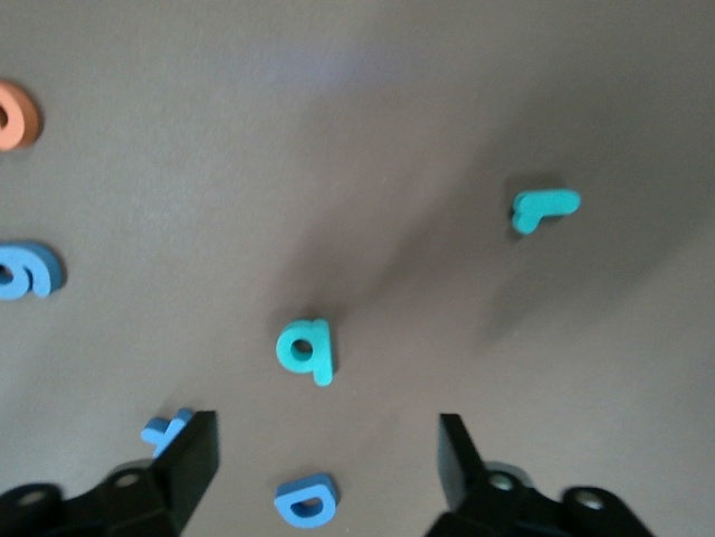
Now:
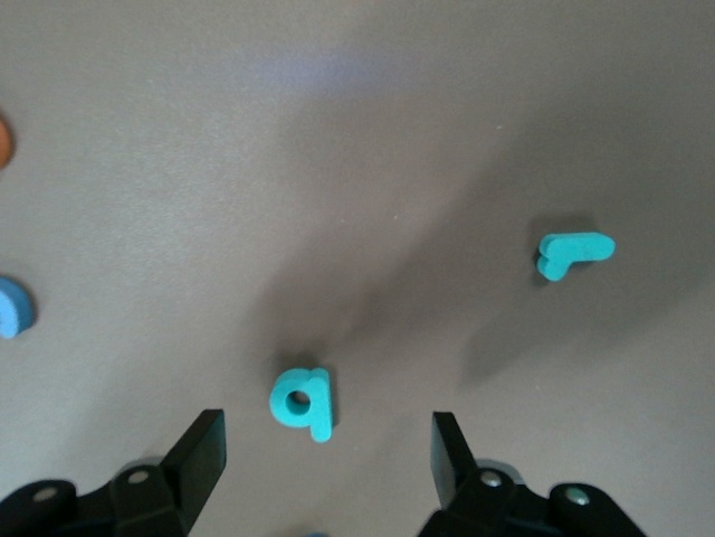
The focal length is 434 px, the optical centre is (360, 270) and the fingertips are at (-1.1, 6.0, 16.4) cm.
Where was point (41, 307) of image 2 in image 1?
[70, 269]
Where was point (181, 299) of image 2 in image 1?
[195, 259]
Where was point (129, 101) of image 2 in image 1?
[144, 80]
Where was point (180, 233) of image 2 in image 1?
[192, 200]
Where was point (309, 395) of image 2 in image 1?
[311, 343]
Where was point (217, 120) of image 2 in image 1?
[223, 95]
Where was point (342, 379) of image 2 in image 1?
[342, 330]
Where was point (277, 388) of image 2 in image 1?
[282, 337]
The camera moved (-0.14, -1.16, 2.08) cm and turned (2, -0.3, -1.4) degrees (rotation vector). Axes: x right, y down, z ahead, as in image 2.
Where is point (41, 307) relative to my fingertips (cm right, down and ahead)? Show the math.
Match in image 1: (70, 269)
Lens distortion: small
Corrected for the turn = (70, 269) rotated by (-2, 0.3, 1.4) degrees = (73, 277)
Disparity in x = 73 - 41 = 32 px
Pixels from centre = 73 - 360 = -287 px
Depth = (focal length * move right - pixels from centre * move ahead) / disparity = (434 * (-0.14) - (-287) * 2.08) / 32 = (-60.76 - (-596.96)) / 32 = 536.2 / 32 = 16.8 cm
Right of the camera ~ -12.5 cm
Down from the camera ~ 1.4 cm
Offset = (right, down, depth) - fingertips = (-12.5, 1.4, 16.8) - (-1.1, 6.0, 16.4) = (-11.4, -4.6, 0.4) cm
Would closing now pinch that exact spot? no
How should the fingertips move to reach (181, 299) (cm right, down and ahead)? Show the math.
Match in image 1: (195, 259)
Lens distortion: small
Corrected for the turn = (195, 259) rotated by (-2, 0.3, 1.4) degrees = (198, 270)
Disparity in y = 270 - 299 = -29 px
Pixels from centre = 270 - 270 = 0 px
Depth = (focal length * move down - pixels from centre * move ahead) / disparity = (434 * (-1.16) - 0 * 2.08) / (-29) = (-503.44 - 0) / (-29) = -503.44 / (-29) = 17.4 cm
Right of the camera = (x - centre x) * depth / focal length = (181 - 360) * 17.4 / 434 = -7.2 cm
Down from the camera = (y - centre y) * depth / focal length = (299 - 270) * 17.4 / 434 = 1.2 cm
Offset = (right, down, depth) - fingertips = (-7.2, 1.2, 17.4) - (-1.1, 6.0, 16.4) = (-6.1, -4.8, 1.0) cm
Would closing now pinch that exact spot? no
